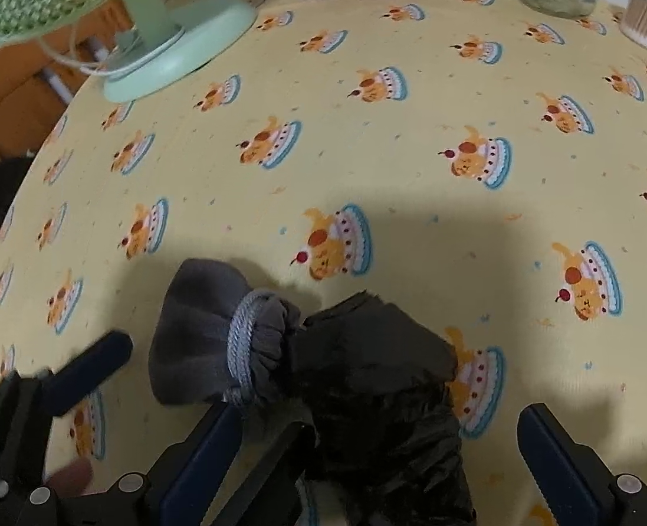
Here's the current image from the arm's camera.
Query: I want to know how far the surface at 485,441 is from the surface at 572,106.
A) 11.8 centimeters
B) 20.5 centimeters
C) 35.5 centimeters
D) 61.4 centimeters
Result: B
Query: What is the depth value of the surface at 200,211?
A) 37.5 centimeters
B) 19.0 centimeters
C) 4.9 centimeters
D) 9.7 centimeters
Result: B
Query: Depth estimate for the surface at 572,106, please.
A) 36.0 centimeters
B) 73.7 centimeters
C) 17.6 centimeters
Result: C
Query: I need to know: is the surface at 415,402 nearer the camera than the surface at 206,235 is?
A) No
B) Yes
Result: B
